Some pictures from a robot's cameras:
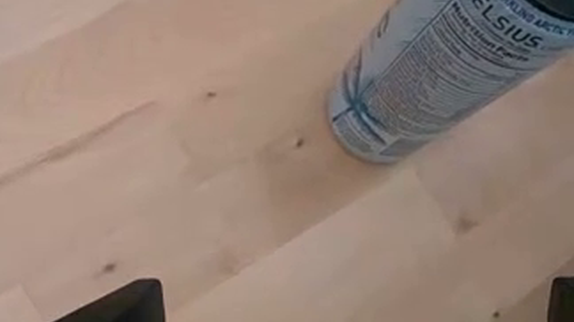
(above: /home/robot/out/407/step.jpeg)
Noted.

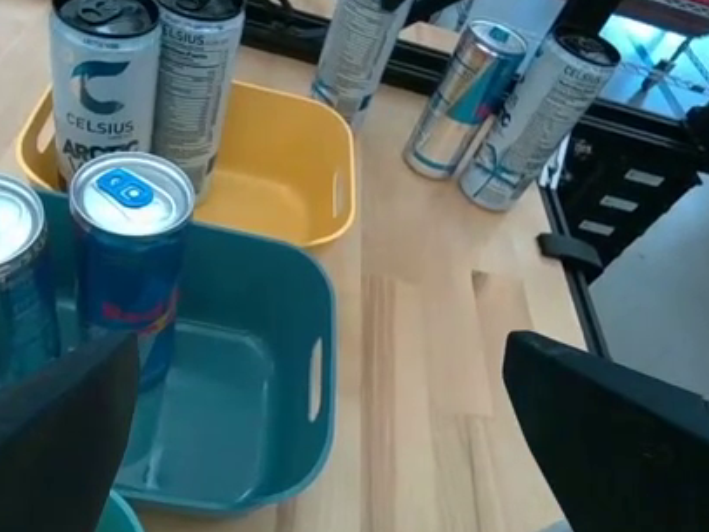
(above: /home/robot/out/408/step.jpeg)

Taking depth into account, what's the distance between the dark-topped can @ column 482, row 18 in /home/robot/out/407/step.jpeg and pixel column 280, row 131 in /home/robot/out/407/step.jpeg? Straight line: 14.3 cm.
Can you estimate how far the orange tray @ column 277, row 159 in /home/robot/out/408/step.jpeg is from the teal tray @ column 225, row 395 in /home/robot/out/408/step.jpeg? Estimated: 19.9 cm.
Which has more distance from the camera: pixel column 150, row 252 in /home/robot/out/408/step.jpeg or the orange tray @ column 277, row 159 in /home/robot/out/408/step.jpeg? Looks like the orange tray @ column 277, row 159 in /home/robot/out/408/step.jpeg.
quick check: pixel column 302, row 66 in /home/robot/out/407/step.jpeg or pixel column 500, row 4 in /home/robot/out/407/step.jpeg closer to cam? Looks like pixel column 500, row 4 in /home/robot/out/407/step.jpeg.
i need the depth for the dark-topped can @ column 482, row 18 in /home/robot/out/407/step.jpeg The camera is 17.3 cm from the dark-topped can @ column 482, row 18 in /home/robot/out/407/step.jpeg.
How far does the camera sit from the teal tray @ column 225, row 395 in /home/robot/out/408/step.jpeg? Its depth is about 33.1 cm.
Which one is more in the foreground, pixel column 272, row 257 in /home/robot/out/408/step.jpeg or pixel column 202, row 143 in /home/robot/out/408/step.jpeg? Looks like pixel column 272, row 257 in /home/robot/out/408/step.jpeg.
